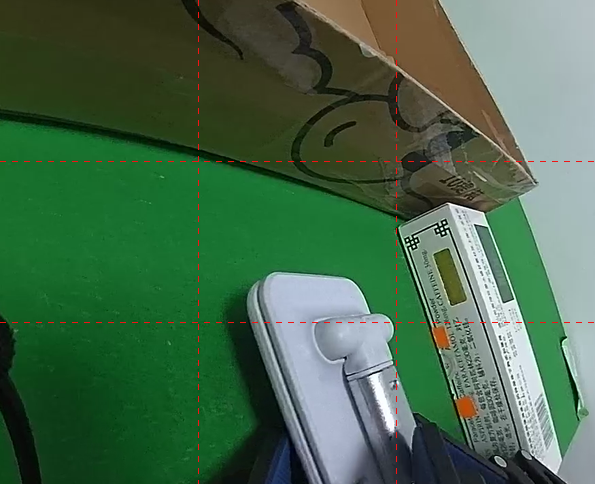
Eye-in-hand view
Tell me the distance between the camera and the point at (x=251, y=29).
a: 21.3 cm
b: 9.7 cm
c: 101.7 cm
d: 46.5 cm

b

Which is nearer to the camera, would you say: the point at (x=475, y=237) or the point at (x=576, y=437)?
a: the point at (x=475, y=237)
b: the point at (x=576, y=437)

a

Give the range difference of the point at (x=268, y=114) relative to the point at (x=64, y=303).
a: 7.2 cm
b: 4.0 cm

b

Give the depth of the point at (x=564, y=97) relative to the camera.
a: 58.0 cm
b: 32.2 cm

a

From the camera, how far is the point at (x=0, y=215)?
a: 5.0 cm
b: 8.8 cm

b

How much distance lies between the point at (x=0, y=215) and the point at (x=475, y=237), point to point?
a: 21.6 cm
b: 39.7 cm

a

